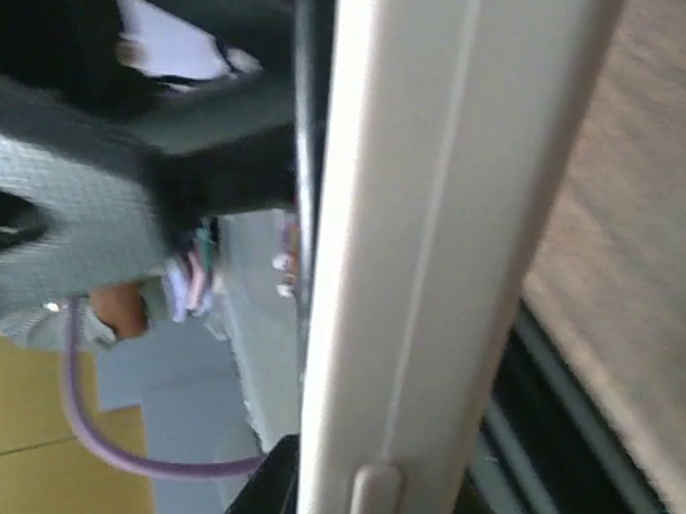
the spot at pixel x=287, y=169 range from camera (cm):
34.9
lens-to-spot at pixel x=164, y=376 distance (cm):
351.5
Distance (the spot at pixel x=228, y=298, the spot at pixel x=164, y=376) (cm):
291.0
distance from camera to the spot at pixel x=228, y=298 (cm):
80.3
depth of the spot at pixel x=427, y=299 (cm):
4.4
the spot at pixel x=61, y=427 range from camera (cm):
360.1
